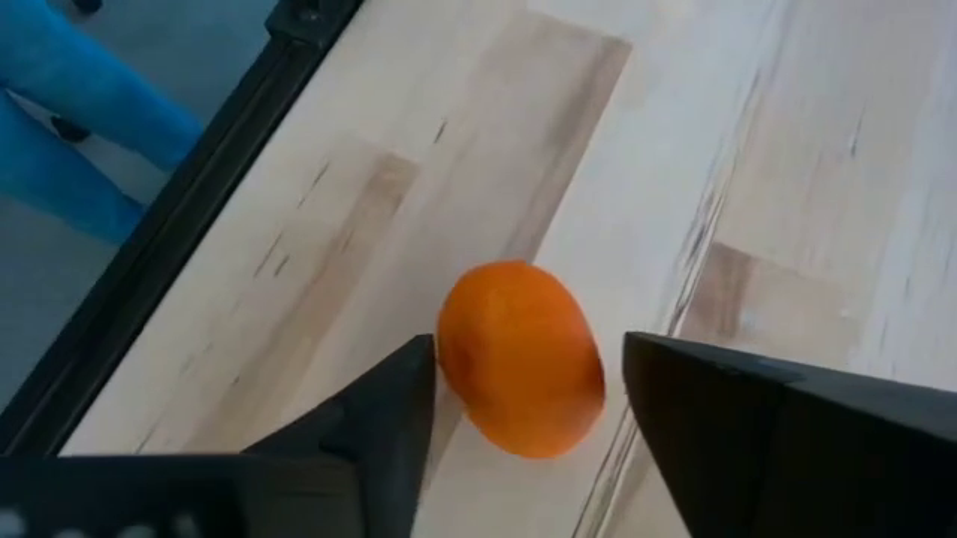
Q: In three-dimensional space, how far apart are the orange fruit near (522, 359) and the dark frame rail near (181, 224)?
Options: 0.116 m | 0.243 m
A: 0.116 m
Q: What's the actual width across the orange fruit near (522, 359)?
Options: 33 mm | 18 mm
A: 33 mm
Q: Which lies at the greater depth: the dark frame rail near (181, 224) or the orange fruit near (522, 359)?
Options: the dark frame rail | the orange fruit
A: the dark frame rail
